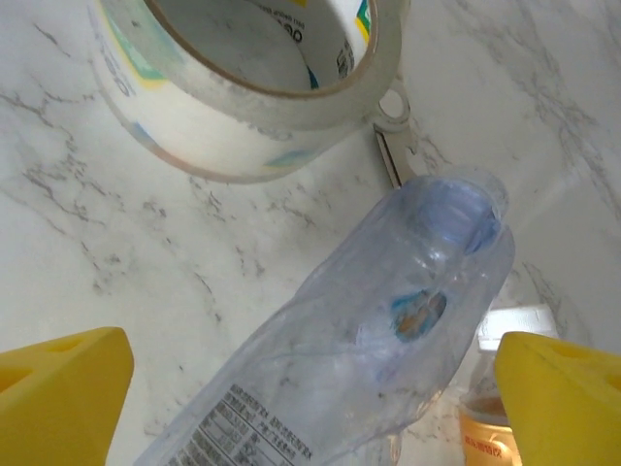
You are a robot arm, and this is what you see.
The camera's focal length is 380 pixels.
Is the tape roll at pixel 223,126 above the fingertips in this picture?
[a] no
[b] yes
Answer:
[b]
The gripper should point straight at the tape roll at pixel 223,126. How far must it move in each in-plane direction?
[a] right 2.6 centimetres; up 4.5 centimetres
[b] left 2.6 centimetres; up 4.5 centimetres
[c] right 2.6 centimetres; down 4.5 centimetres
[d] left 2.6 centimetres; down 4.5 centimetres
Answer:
[b]
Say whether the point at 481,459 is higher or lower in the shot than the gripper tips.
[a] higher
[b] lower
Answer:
[b]
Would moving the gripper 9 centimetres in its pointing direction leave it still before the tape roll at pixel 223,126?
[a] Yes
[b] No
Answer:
[b]
